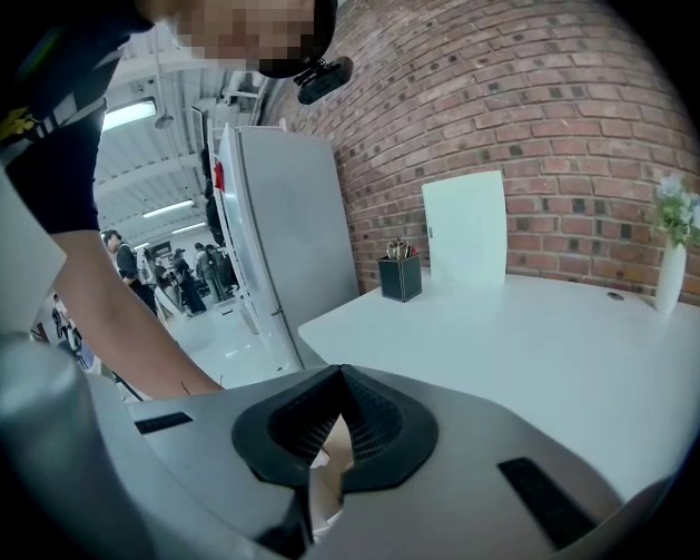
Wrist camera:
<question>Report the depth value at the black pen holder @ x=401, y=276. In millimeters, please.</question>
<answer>427</answer>
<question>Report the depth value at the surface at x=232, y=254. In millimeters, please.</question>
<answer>986</answer>
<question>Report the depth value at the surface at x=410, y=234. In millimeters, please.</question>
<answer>736</answer>
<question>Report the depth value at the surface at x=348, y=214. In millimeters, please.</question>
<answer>989</answer>
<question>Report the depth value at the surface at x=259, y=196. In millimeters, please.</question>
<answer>607</answer>
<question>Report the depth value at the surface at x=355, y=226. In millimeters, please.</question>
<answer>982</answer>
